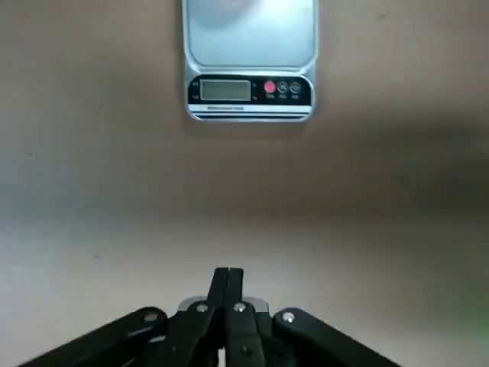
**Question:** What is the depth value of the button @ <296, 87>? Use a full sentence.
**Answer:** The estimated depth of the button @ <296, 87> from the camera is 34.0 cm.

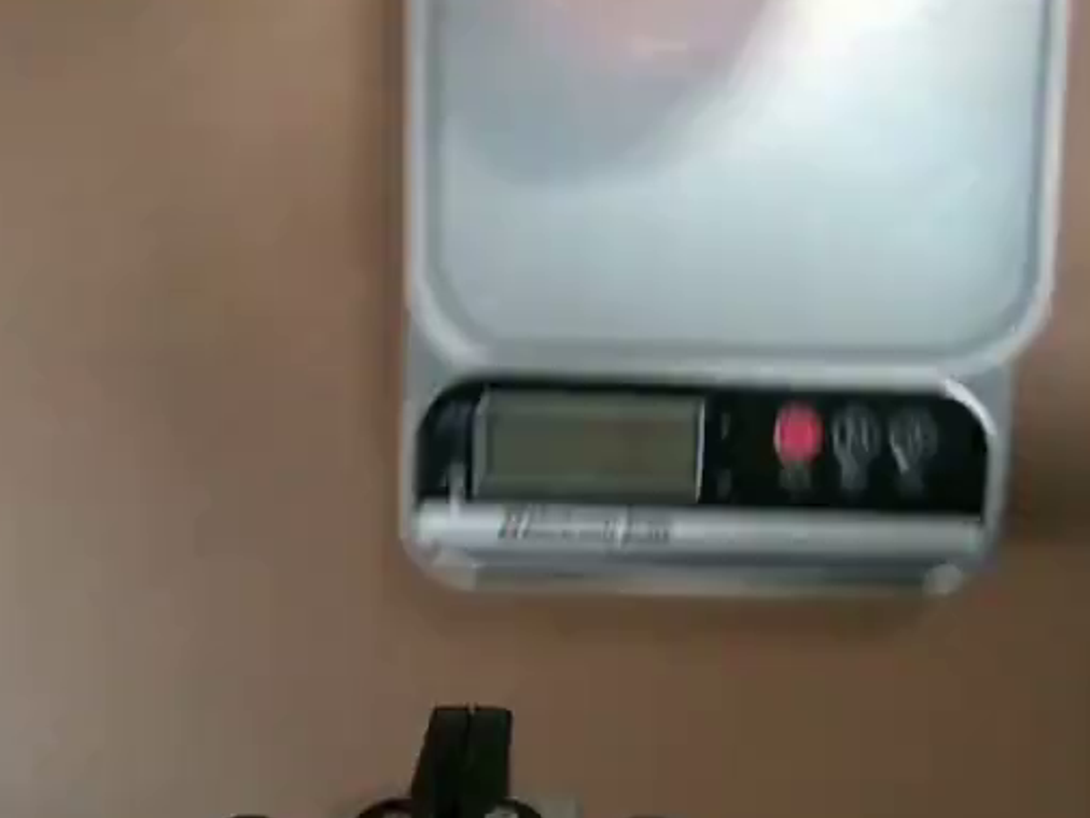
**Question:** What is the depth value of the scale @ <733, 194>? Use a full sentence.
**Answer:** The estimated depth of the scale @ <733, 194> from the camera is 18.5 cm.

